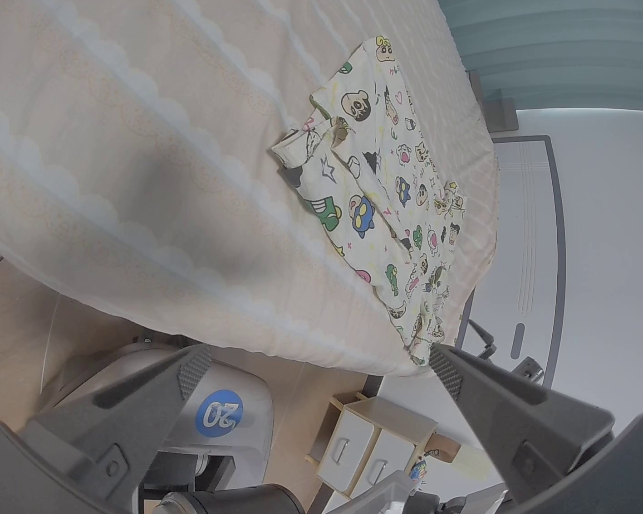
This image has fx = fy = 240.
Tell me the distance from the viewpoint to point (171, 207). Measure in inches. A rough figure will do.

Looks like 5 inches.

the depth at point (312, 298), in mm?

The camera is 241 millimeters from point (312, 298).

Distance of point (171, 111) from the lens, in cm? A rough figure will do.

About 12 centimeters.

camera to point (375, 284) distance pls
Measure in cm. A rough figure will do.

About 30 centimeters.

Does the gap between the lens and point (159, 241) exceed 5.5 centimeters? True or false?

true

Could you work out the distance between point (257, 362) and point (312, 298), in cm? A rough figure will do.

That's roughly 60 centimeters.

